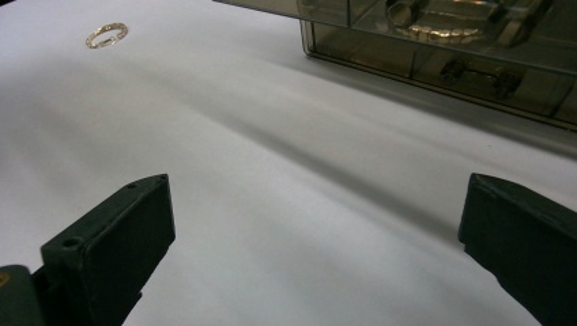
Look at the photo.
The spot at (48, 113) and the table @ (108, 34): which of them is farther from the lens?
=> table @ (108, 34)
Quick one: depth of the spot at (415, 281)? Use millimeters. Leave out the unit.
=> 110
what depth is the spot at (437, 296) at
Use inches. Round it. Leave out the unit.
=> 4
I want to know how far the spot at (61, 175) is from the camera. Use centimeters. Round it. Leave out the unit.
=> 18
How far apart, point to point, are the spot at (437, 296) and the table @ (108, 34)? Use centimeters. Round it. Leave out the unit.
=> 38
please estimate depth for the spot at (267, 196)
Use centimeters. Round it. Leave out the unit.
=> 15
